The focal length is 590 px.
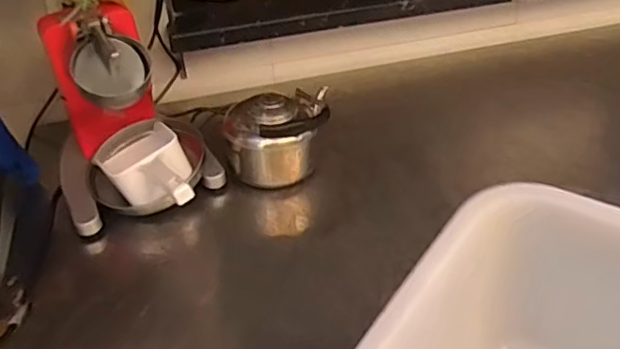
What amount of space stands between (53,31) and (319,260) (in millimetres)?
535

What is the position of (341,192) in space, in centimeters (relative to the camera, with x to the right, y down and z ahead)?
(5.5, 3.2, 103.3)

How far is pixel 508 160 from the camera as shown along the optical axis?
1.070 meters

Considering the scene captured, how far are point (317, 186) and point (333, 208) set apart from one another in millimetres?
50

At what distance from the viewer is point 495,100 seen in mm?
1268

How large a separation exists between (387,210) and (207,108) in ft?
1.593

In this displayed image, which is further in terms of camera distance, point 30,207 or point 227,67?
point 227,67

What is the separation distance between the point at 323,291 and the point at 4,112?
0.938 m

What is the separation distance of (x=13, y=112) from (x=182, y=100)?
1.445 feet

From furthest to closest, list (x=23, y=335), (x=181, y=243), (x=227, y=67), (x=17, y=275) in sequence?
(x=227, y=67) → (x=181, y=243) → (x=17, y=275) → (x=23, y=335)

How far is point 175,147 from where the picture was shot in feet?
3.069

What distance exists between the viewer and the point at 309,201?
100.1cm

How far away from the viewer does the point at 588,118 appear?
1189mm

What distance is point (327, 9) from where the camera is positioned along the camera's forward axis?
119.7 centimetres

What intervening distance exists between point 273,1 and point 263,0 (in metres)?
0.021

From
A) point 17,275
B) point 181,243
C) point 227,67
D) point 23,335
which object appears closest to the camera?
point 23,335

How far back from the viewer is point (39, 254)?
0.892 meters

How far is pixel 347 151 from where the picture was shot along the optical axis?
43.13 inches

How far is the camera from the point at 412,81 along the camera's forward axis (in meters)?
1.332

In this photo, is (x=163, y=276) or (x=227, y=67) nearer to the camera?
(x=163, y=276)

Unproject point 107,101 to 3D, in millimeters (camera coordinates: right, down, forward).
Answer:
(-320, -115, 926)

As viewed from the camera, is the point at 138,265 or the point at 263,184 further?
the point at 263,184

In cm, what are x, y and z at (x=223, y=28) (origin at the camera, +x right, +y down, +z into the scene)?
(-17.3, -29.3, 118.0)
